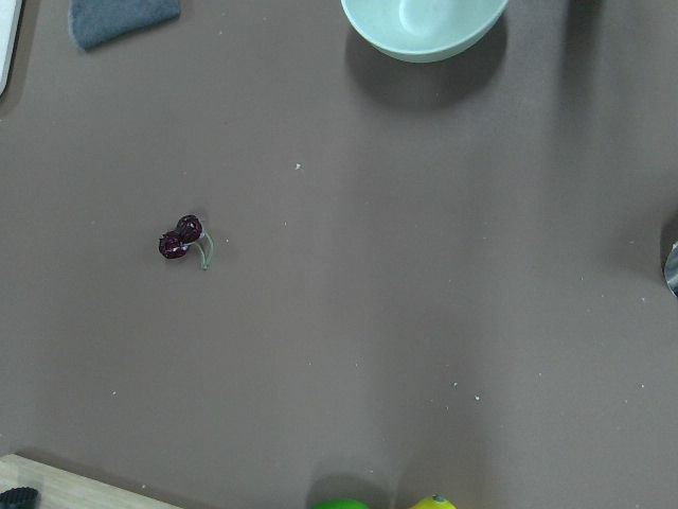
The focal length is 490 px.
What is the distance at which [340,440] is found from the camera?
1.349 ft

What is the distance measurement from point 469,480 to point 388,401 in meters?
0.09

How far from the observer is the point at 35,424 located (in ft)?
1.63

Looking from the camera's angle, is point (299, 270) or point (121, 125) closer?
point (299, 270)

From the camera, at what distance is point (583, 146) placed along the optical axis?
1.233ft

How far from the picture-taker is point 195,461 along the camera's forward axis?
1.463 feet

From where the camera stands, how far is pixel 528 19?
393 millimetres

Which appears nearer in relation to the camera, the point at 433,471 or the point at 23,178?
the point at 433,471

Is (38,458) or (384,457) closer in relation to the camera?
(384,457)

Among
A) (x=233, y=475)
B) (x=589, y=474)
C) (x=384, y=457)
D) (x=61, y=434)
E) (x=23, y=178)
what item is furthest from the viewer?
(x=23, y=178)

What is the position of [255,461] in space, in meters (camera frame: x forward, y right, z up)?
(0.430, -0.074, -0.183)

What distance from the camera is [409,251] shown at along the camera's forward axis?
0.41 m

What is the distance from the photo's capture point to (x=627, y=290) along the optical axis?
1.184 ft

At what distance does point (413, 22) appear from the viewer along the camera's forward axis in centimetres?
41.0

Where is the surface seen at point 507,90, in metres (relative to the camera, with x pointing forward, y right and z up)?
(0.394, 0.135, 0.130)

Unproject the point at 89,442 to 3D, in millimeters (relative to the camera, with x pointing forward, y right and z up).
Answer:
(478, -245, -186)

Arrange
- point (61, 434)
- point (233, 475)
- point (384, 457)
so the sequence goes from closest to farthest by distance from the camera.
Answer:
point (384, 457) → point (233, 475) → point (61, 434)

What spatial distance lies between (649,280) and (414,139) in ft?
0.68

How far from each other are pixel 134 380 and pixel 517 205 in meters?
0.38

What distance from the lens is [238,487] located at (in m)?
0.43

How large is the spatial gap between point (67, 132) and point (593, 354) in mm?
535

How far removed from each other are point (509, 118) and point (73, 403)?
48.5 cm

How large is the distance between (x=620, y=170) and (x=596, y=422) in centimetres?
18.9
